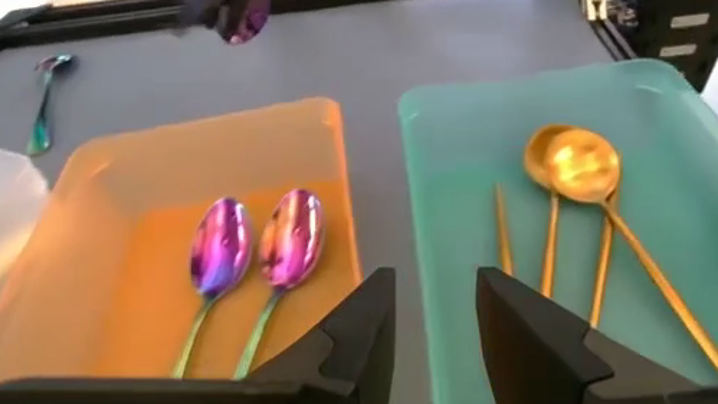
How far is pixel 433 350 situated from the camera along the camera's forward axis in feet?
0.83

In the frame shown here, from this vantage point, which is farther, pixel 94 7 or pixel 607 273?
pixel 94 7

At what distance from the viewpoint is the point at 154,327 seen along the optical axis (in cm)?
29.8

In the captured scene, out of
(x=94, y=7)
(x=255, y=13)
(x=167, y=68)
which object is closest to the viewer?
(x=255, y=13)

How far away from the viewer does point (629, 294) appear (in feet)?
0.85

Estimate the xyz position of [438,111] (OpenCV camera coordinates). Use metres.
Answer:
(0.056, -0.063, 0.324)

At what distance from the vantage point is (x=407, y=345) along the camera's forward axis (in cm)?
26.2

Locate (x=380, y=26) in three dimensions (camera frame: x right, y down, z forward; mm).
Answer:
(25, -200, 532)

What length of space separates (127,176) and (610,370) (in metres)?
0.35

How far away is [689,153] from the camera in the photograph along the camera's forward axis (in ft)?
0.92

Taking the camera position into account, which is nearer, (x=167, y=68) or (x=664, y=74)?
(x=664, y=74)

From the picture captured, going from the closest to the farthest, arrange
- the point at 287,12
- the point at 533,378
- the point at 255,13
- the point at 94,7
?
the point at 533,378 < the point at 255,13 < the point at 287,12 < the point at 94,7

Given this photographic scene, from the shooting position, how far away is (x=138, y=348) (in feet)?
0.95

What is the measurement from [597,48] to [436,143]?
0.23m

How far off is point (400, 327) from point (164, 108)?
1.125ft

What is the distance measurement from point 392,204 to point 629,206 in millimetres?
162

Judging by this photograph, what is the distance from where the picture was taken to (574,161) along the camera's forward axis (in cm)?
30.1

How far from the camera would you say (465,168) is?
1.145ft

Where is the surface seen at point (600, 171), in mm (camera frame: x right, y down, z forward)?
(160, -20, 297)

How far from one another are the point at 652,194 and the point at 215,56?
0.46 m

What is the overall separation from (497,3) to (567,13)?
0.08m

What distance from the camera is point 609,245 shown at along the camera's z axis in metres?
0.28

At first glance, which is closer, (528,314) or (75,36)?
(528,314)
